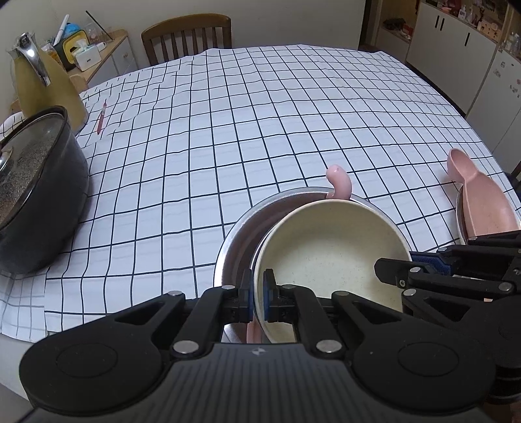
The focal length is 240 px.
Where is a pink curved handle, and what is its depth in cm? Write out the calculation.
Position in the image: (339, 182)
Edges: (328, 182), (351, 182)
Apparent span = 351 − 328 = 23 px
Actual span ≈ 1.9 cm
Depth = focal length × actual span ÷ apparent span = 240 × 1.9 ÷ 23 = 19.8 cm
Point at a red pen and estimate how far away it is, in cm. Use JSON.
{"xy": [101, 118], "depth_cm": 42.2}
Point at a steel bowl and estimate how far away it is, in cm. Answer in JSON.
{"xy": [241, 234], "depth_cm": 22.0}
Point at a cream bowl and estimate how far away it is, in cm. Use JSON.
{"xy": [328, 246], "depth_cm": 18.3}
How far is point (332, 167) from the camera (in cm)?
19.5
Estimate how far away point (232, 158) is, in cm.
33.9
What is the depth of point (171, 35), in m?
0.899
